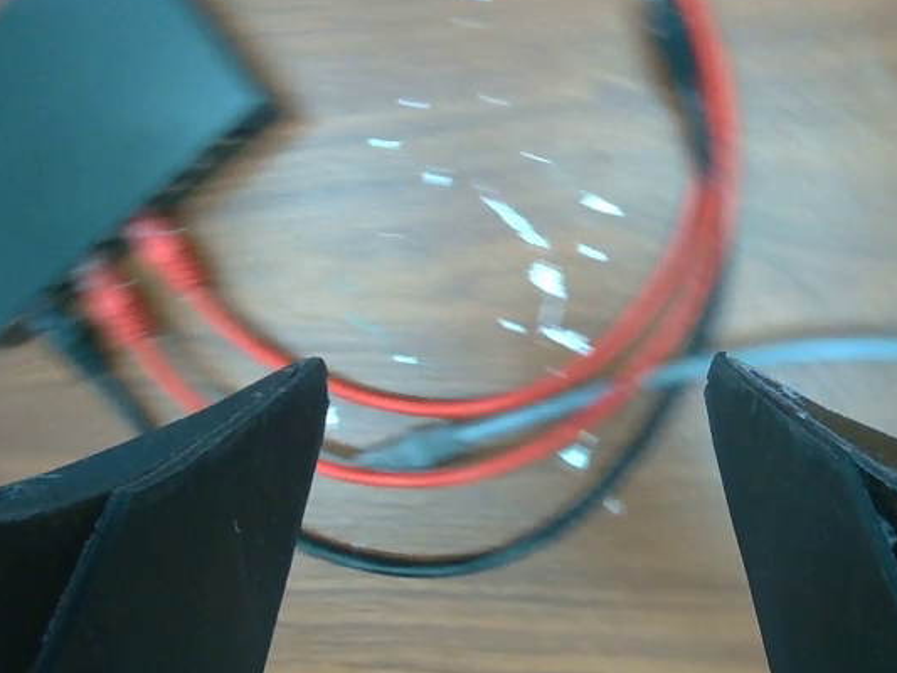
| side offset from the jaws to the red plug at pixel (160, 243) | Left 142 mm. |
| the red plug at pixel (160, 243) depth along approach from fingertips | 101 mm. |
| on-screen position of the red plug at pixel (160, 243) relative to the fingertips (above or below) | Above. |
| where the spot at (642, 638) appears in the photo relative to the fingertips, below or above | Below. |
